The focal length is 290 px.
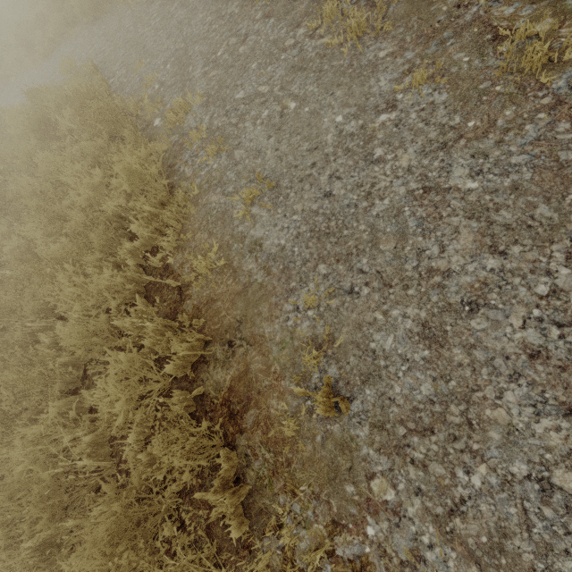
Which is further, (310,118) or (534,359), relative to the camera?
(310,118)

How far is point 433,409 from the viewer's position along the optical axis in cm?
182

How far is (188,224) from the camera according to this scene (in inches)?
141

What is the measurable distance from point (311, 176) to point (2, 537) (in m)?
4.39

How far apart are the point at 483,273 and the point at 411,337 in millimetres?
642

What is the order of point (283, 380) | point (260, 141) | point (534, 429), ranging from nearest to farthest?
point (534, 429)
point (283, 380)
point (260, 141)

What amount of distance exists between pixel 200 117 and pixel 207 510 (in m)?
4.79

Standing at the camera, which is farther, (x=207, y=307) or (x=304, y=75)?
(x=304, y=75)

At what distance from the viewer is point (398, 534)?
171cm

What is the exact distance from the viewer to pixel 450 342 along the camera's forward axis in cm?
189

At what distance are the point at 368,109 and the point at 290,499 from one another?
3.46m

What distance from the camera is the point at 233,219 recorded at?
10.6 ft

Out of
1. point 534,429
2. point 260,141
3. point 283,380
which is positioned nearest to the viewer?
point 534,429

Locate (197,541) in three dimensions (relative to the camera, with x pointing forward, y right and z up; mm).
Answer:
(2256, -701, -2013)

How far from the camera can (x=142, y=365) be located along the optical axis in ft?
9.49

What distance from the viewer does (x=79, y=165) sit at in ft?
14.2

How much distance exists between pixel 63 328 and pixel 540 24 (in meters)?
5.59

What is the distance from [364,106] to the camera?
287 centimetres

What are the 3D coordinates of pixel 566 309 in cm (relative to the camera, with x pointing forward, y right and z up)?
(168, 164, -14)

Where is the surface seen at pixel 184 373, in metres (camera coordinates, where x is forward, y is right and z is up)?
(2.77, -0.98, -0.84)

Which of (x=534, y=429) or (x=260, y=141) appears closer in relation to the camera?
(x=534, y=429)

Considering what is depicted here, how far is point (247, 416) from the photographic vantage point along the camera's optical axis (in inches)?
94.3

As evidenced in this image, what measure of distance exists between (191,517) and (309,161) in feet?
11.2
